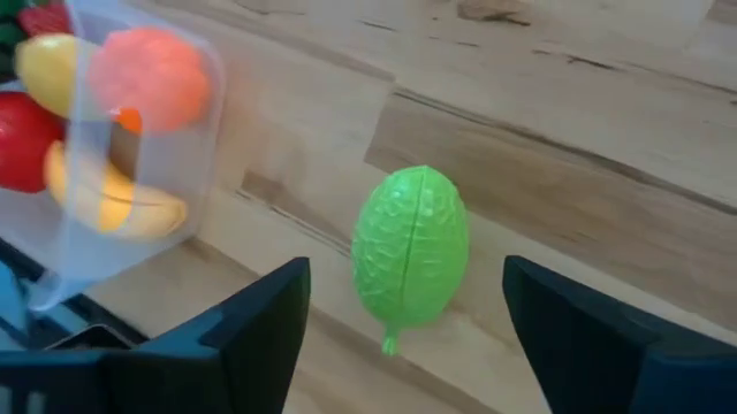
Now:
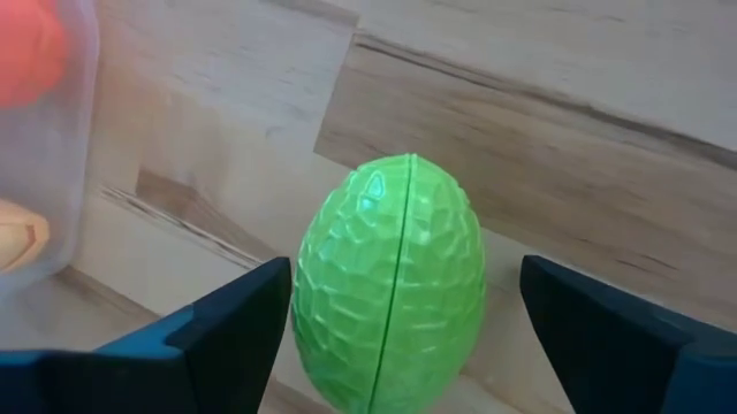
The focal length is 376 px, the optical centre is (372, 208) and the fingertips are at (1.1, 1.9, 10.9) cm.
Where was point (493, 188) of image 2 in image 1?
[478, 185]
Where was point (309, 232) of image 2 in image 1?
[361, 209]
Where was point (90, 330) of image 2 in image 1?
[206, 284]
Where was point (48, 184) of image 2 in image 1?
[185, 180]
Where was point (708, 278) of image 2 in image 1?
[618, 248]
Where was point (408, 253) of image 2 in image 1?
[420, 221]
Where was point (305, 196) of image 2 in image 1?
[356, 188]
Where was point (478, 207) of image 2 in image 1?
[468, 198]
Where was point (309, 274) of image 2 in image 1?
[362, 232]
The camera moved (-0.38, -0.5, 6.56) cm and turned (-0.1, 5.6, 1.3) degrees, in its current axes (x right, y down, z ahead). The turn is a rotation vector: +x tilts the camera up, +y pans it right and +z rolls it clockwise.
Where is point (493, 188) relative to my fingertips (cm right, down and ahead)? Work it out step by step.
Same point in image 1: (478, 185)
Lens distortion: small
With the camera's turn undone = (478, 185) rotated by (0.1, -5.6, -1.3) degrees = (439, 183)
Shift in x = 439 - 493 = -54 px
Pixels from centre = 439 - 372 = 67 px
Depth = (focal length × move right - pixels from centre × move ahead) / shift = (376 × (-0.38) - 67 × 6.56) / (-54) = (-142.88 - 439.52) / (-54) = -582.4 / (-54) = 10.8 cm
Right of the camera = (x - centre x) × depth / focal length = (493 - 372) × 10.8 / 376 = 3.5 cm
Down from the camera = (y - centre y) × depth / focal length = (188 - 208) × 10.8 / 376 = -0.6 cm
Offset = (right, down, depth) - fingertips = (3.5, -0.6, 10.8) - (1.1, 1.9, 10.9) = (2.4, -2.5, -0.1) cm
If I closed now, would that point be between the fingertips? no
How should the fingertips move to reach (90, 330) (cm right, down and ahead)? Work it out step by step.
Same point in image 1: (206, 284)
Lens distortion: small
With the camera's turn undone = (206, 284) rotated by (0.1, -5.6, -1.3) degrees = (162, 291)
Shift in x = 162 - 90 = 72 px
Pixels from centre = 162 - 372 = -210 px
Depth = (focal length × move right - pixels from centre × move ahead) / shift = (376 × (-0.38) - (-210) × 6.56) / 72 = (-142.88 - (-1377.6)) / 72 = 1234.72 / 72 = 17.1 cm
Right of the camera ≈ -13.0 cm
Down from the camera ≈ 5.7 cm
Offset = (right, down, depth) - fingertips = (-13.0, 5.7, 17.1) - (1.1, 1.9, 10.9) = (-14.1, 3.8, 6.2) cm
If I closed now, would that point be between the fingertips? no
